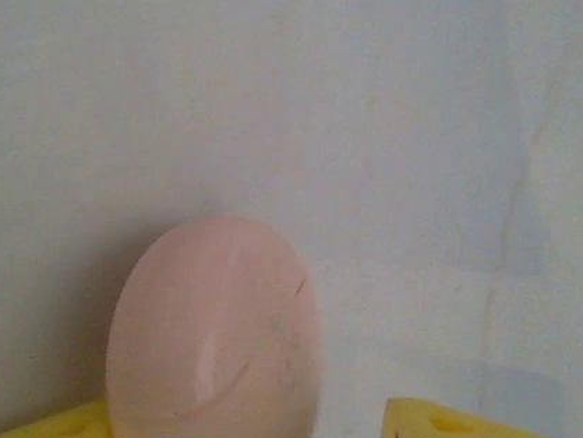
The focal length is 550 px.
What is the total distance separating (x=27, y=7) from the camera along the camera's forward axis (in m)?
0.080

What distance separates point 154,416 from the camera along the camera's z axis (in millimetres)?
72

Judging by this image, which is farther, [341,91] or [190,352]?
[341,91]

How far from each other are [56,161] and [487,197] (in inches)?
6.08

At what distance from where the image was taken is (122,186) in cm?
9.2

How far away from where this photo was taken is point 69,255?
0.086m

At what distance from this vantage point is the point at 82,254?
88mm

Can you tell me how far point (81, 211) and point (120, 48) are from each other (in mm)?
29

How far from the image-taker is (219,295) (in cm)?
7.9

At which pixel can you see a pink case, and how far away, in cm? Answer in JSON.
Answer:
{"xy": [215, 364], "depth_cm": 7.5}

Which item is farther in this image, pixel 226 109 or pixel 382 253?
pixel 382 253

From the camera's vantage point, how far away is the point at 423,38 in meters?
0.163

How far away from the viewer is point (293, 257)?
0.095m

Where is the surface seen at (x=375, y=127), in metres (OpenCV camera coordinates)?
(0.022, -0.024, 0.147)

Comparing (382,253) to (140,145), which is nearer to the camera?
(140,145)

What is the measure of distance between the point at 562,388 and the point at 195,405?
23.9 centimetres

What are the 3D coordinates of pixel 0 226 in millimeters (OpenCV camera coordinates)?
(-43, 1, 78)

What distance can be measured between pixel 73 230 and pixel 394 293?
9.6cm
